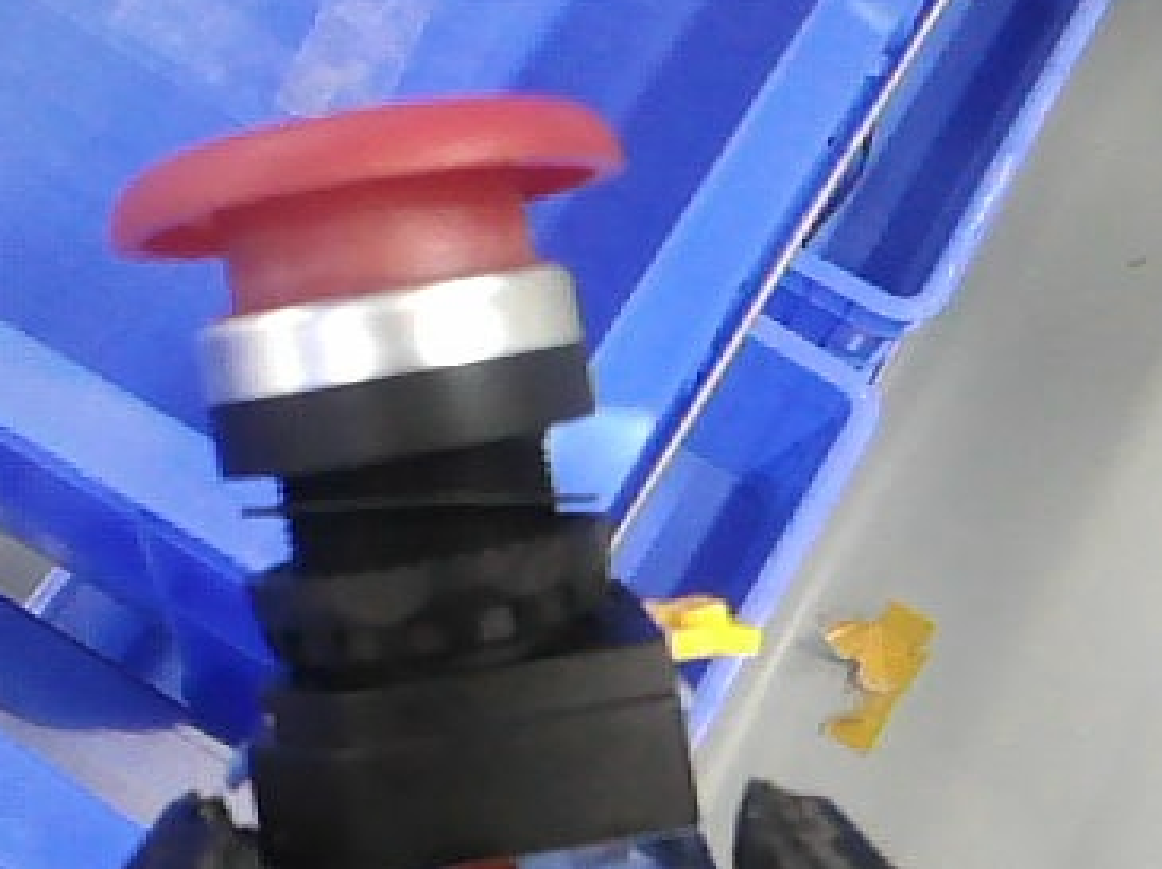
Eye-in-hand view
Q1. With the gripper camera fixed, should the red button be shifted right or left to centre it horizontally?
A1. right

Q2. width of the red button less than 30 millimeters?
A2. yes

